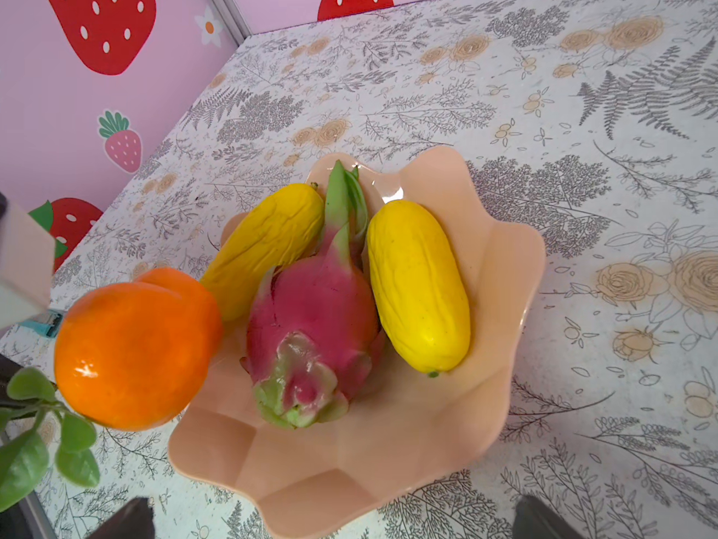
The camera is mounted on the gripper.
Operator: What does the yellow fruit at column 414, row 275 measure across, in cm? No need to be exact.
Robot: About 5 cm, judging by the image.
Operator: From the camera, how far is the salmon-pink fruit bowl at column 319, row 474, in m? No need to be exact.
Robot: About 0.22 m.
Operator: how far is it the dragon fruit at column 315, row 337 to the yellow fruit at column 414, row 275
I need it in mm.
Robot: Approximately 64 mm.
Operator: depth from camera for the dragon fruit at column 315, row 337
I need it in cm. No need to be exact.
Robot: Maybe 20 cm.
